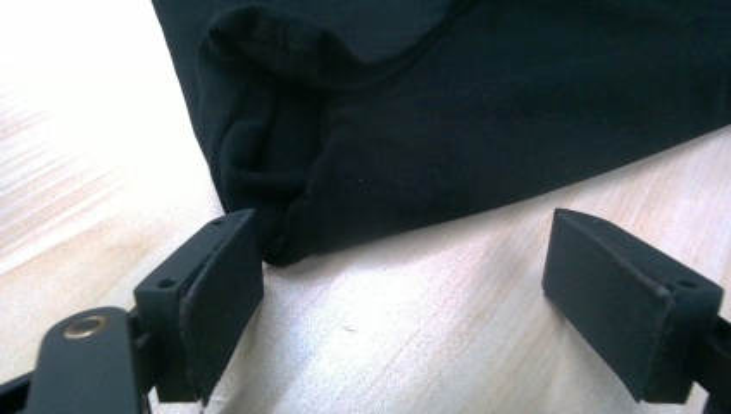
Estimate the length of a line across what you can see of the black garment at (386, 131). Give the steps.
Actual size ≈ 17.1 cm
Endpoints: (195, 131), (706, 131)
Size in pixels = 706 - 195 = 511 px
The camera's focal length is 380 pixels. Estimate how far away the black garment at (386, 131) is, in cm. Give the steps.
Depth = focal length × actual size / size in pixels = 380 × 17.1 / 511 = 12.7 cm
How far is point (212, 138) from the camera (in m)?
0.113
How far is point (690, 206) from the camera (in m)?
0.117
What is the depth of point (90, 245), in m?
0.110
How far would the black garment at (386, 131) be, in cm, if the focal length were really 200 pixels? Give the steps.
Depth = focal length × actual size / size in pixels = 200 × 17.1 / 511 = 6.7 cm
